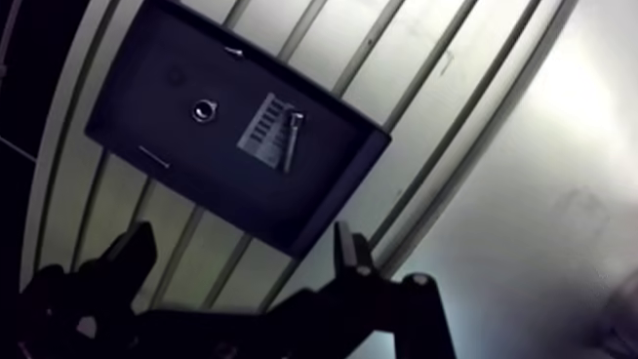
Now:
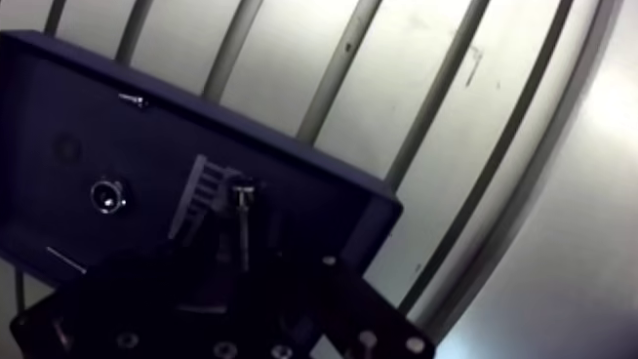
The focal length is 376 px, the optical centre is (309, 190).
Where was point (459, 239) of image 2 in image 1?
[428, 176]
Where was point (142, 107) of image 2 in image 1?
[240, 57]
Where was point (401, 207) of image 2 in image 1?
[391, 139]
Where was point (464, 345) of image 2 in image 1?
[428, 261]
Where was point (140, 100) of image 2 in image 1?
[239, 53]
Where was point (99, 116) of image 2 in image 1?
[207, 59]
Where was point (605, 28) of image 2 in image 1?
[546, 49]
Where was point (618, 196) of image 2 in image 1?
[551, 169]
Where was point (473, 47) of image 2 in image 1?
[448, 51]
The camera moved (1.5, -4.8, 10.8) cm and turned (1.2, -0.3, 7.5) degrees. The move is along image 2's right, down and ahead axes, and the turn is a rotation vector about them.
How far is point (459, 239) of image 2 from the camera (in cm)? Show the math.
In image 1: (428, 176)
Lens distortion: too large to triangulate
Estimated depth ≈ 20.5 cm
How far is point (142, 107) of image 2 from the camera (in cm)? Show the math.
In image 1: (240, 57)
Lens distortion: too large to triangulate
Estimated depth ≈ 16.1 cm
